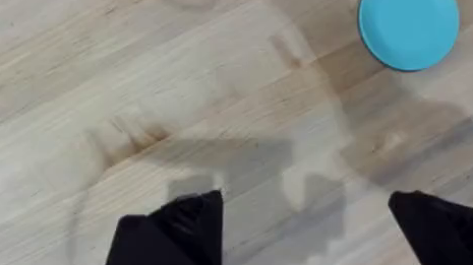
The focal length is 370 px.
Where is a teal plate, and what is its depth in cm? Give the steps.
Location: (407, 13)
Endpoints: (359, 28), (458, 28)
Size in pixels = 458 - 359 = 99 px
True size ≈ 11.3 cm
Depth = focal length · true size / size in pixels = 370 · 11.3 / 99 = 42.2 cm
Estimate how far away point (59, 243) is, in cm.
38.5
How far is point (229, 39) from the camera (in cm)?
40.2
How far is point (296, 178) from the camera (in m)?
0.405
